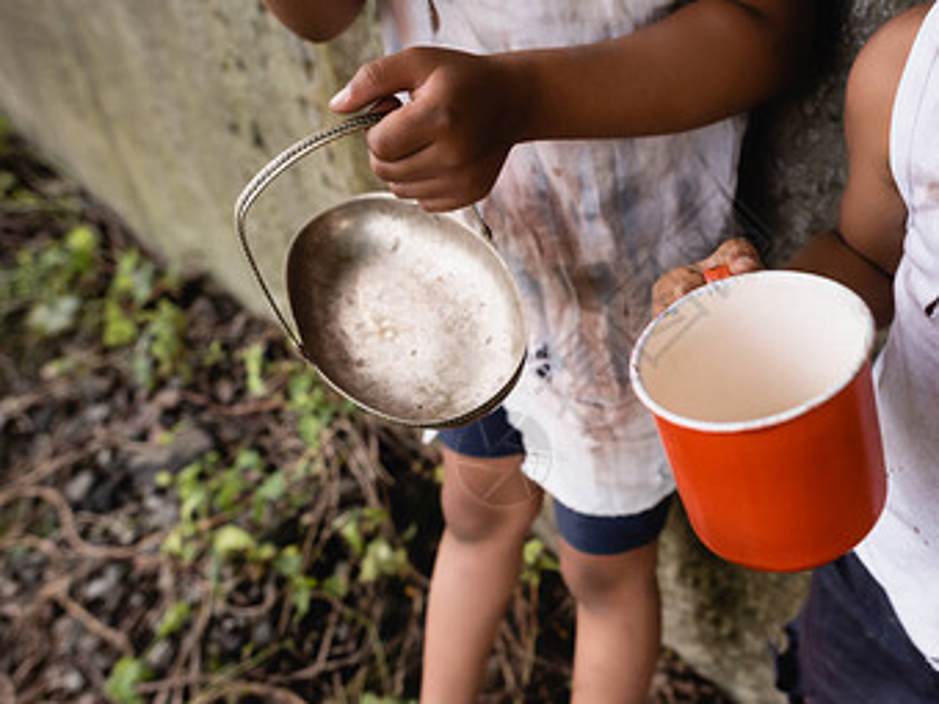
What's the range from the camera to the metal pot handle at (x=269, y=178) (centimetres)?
In camera coordinates, the metal pot handle at (x=269, y=178) has a depth of 64.9 cm.

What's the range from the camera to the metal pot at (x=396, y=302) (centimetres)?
In camera coordinates, the metal pot at (x=396, y=302) has a depth of 76.3 cm.

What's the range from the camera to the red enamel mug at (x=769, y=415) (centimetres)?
In camera coordinates, the red enamel mug at (x=769, y=415) has a depth of 62.0 cm.

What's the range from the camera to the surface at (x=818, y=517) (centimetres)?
In camera coordinates, the surface at (x=818, y=517) has a depth of 57.1 cm.

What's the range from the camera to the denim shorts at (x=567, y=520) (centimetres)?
In camera coordinates, the denim shorts at (x=567, y=520) has a depth of 91.7 cm.

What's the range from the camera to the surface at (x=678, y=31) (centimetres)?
In camera coordinates, the surface at (x=678, y=31) has a depth of 69.7 cm.

